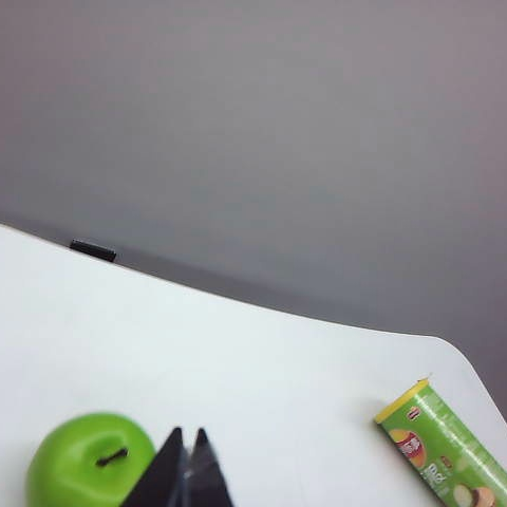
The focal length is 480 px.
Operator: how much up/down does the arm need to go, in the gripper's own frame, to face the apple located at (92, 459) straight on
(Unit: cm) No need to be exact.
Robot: 17 centimetres down
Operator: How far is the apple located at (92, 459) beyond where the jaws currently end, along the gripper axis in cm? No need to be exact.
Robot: 13 centimetres
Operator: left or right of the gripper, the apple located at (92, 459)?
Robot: Left
